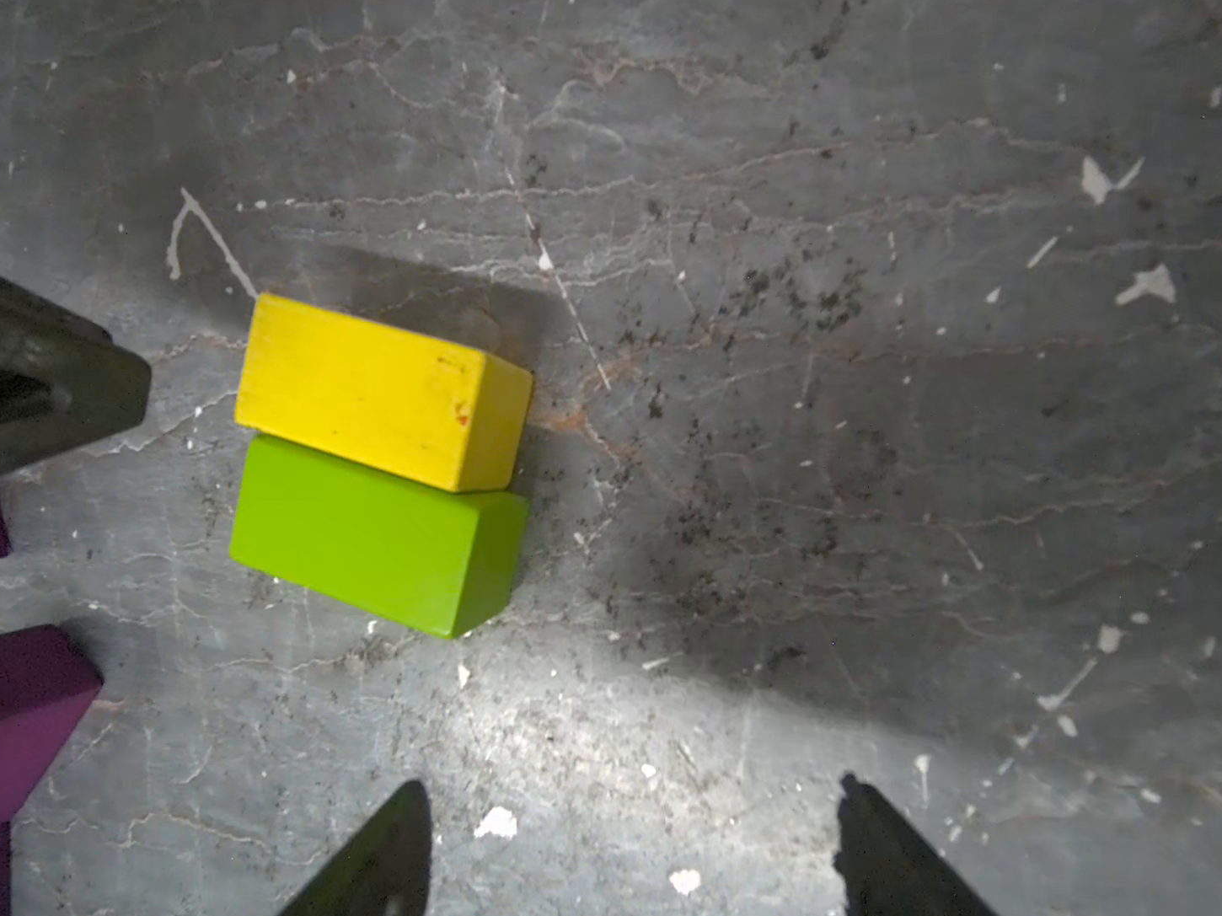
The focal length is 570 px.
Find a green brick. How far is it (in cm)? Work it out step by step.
Location: (401, 549)
Edges: (358, 607), (390, 474)
Apparent size = √((390 − 358)² + (607 − 474)²) = 137 px
Real size ≈ 2.9 cm
Depth = focal length × real size / apparent size = 570 × 2.9 / 137 = 12.1 cm
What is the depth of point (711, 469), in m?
0.141
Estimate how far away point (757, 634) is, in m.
0.139
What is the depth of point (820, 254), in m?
0.135
